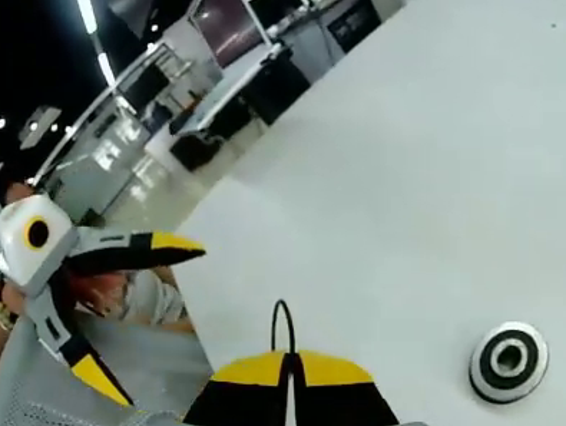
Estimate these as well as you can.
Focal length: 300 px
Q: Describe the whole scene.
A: A tilted view shows a white tabletop with a round metal part, black and silver, lying on it. Yellow-tipped black gripper fingers stick up from the bottom edge, and another gripper with yellow tips is at the left. Behind the table is an indoor workspace with desks, equipment and ceiling lights.
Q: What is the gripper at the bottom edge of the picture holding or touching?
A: A thin dark loop or ring.
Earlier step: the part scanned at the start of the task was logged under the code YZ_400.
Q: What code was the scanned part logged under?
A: The scanned part was logged under the code YZ_400.
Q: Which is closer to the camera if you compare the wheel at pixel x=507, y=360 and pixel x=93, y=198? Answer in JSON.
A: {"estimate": "wheel at pixel x=507, y=360"}
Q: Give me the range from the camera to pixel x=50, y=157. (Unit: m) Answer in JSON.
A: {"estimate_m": 4.14}
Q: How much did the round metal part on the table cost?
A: Can't tell from the photo.
